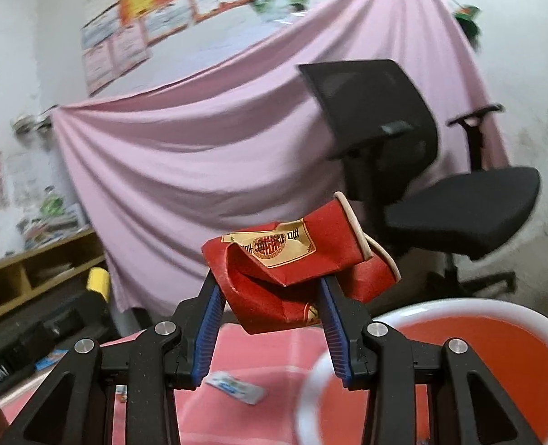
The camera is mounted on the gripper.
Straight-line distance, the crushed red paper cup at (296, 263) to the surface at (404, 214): 581 millimeters.
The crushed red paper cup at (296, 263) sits 110 millimeters from the camera.
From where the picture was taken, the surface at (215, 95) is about 962 millimeters away.
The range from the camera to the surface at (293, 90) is 921 millimeters.
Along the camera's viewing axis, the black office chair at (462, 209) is 485 millimeters out.
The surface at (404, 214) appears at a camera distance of 607 millimeters.
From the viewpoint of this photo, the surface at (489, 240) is 374 millimeters away.
